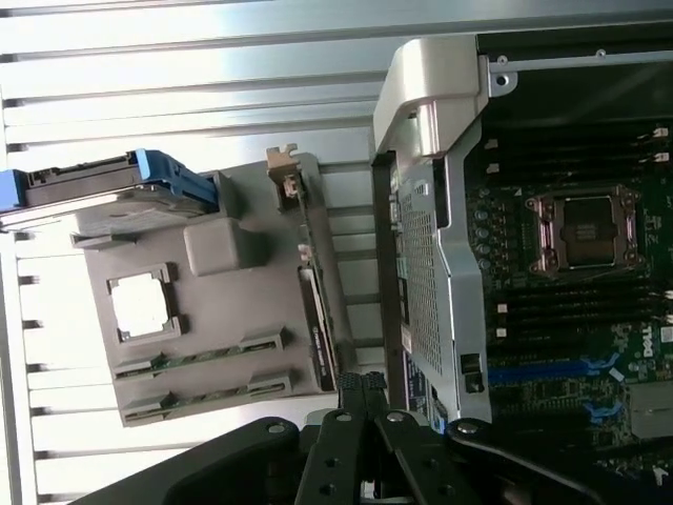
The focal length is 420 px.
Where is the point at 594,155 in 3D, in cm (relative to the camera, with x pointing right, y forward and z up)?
(22.4, 35.4, 8.9)

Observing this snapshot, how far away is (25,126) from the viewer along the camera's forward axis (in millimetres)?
367

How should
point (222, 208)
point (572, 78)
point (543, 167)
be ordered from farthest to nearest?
point (543, 167)
point (222, 208)
point (572, 78)

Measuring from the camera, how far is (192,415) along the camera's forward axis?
0.37m

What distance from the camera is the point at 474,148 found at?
1.157 ft

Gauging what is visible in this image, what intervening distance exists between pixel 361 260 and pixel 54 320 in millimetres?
283

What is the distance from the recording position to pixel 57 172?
0.706 feet

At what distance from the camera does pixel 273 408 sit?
37.1cm

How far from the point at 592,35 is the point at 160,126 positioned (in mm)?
329

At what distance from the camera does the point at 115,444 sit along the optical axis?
372mm

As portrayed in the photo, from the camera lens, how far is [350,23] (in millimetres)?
370

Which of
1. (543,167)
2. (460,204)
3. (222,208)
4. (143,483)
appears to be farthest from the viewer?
(543,167)

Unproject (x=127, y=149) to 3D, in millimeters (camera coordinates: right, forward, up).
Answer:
(-186, 369, 97)

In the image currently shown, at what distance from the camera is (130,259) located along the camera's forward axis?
36.1cm

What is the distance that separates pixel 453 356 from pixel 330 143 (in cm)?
23.2

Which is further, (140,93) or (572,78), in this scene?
(140,93)

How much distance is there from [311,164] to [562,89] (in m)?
0.20

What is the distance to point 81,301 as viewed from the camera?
0.37 meters

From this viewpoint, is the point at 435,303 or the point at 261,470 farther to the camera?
the point at 435,303

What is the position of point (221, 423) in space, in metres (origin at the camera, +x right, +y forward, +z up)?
(-0.103, 0.371, -0.149)

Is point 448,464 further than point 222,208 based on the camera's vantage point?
No

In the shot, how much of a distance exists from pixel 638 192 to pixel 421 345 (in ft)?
0.81

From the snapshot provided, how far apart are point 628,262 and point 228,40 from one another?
0.40 meters
